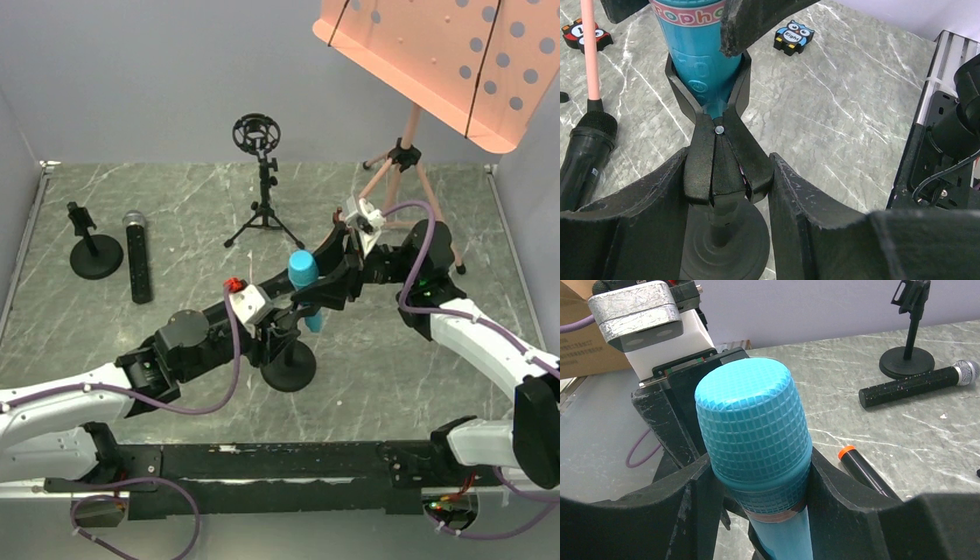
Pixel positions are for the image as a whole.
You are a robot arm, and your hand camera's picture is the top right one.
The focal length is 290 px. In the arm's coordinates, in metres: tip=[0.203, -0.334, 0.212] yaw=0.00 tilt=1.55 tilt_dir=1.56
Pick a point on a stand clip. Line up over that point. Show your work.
Stand clip: at (718, 161)
Where the gripper would land: (731, 156)
Error right in the image ≈ -0.006 m
Error up in the image ≈ -0.014 m
Image right, in the arm's axes = (cos(yaw), sin(yaw)) = (cos(0.00), sin(0.00)) = (1.000, 0.000)
Image up, in the arm's axes = (-sin(yaw), cos(yaw)) = (0.000, 1.000)
Move = error right * image right + error up * image up = -0.006 * (1.000, 0.000) + (-0.014) * (0.000, 1.000) = (-0.006, -0.014) m
Goal = tip + move = (0.203, -0.334) + (-0.006, -0.014) = (0.197, -0.348) m
Distance to move = sqrt((-0.006)^2 + (-0.014)^2) = 0.015 m
Lined up to begin with (within 0.02 m)? 0.015 < 0.02, so yes
